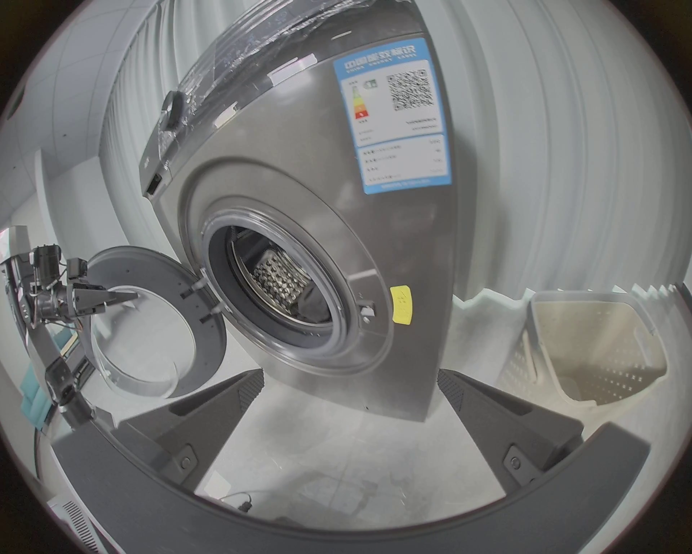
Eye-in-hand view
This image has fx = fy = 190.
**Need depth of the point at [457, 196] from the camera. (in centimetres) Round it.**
About 12 cm.

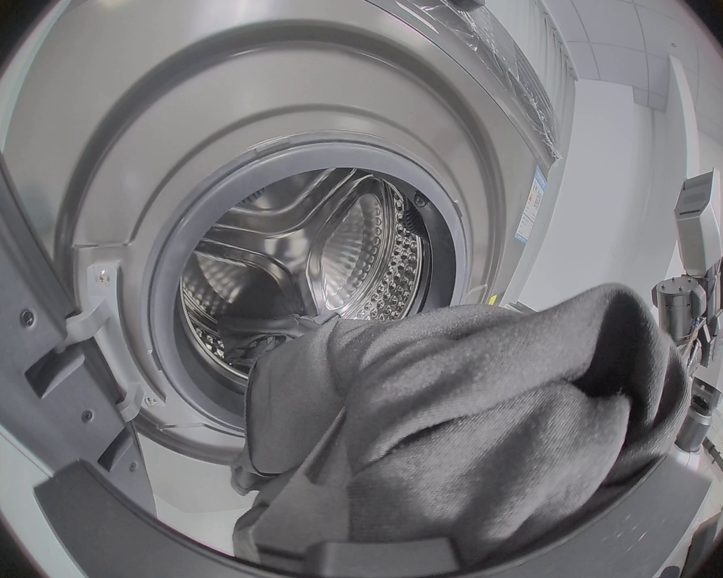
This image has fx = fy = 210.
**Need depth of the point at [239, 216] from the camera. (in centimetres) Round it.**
About 35 cm.

